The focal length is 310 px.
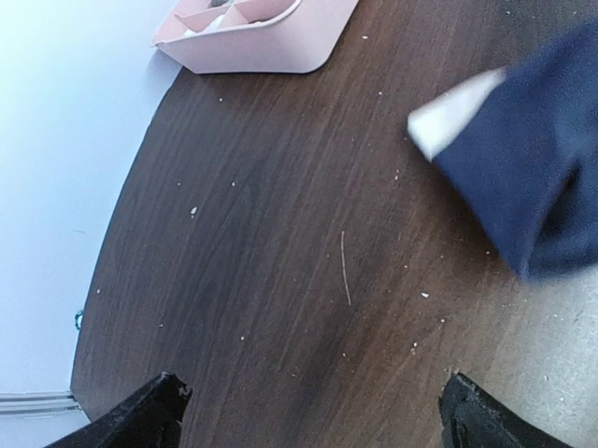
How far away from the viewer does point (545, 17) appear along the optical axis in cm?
19.2

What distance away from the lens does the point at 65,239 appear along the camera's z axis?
0.357m

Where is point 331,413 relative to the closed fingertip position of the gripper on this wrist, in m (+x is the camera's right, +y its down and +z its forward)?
(0.017, 0.080, 0.114)

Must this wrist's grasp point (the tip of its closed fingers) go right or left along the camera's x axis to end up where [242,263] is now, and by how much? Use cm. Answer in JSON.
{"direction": "left", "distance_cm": 5.8}

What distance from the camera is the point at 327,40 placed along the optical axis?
265 mm

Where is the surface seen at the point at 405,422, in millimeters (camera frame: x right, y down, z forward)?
(68, 130, 184)

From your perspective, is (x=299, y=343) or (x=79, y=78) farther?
(x=79, y=78)

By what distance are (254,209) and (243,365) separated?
137 mm

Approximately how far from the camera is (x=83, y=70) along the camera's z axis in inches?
11.87

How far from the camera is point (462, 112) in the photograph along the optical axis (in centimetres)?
20.0

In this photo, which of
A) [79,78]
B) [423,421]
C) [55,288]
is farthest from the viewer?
[55,288]

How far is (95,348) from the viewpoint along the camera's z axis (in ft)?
1.165

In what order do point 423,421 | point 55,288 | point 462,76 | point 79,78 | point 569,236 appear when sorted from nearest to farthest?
point 569,236 < point 423,421 < point 462,76 < point 79,78 < point 55,288

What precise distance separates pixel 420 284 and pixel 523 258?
7.5cm

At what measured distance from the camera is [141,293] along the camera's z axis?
32.7 centimetres

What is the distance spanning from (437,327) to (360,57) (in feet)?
0.814

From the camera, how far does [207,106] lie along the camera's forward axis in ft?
1.147

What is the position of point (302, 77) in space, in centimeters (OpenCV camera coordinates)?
(-0.5, -15.9, 29.4)

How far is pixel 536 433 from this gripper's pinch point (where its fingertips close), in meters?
0.068

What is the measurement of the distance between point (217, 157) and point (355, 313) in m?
0.214

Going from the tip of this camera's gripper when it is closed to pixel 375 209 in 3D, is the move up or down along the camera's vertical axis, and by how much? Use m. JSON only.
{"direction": "up", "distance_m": 0.071}

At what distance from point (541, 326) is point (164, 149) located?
1.414 ft

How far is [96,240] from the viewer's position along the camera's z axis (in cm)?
39.7

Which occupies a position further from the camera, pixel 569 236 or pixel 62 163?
pixel 62 163

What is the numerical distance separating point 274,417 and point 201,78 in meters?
0.406

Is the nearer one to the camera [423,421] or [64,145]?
[423,421]

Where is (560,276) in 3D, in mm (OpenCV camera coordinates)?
(166, 28, 160)
